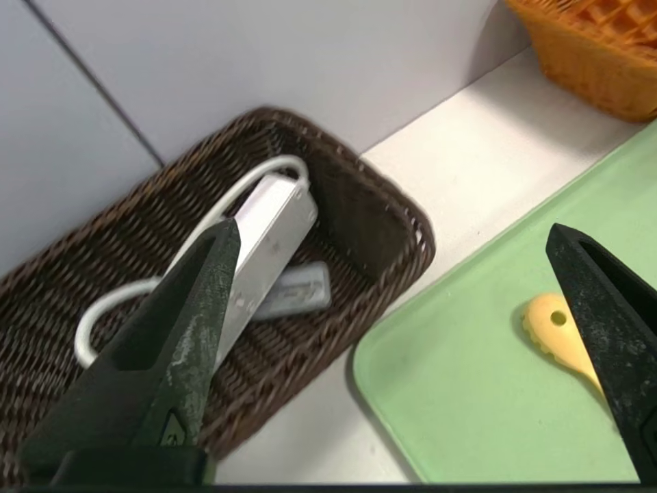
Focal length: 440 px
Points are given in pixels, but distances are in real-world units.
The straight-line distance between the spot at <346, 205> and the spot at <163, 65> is 150 millimetres.
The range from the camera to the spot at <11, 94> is 261 millimetres.
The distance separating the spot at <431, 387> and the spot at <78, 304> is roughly 267 millimetres.
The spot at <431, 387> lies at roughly 298 millimetres from the camera.
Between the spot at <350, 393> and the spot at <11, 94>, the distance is 278 millimetres.
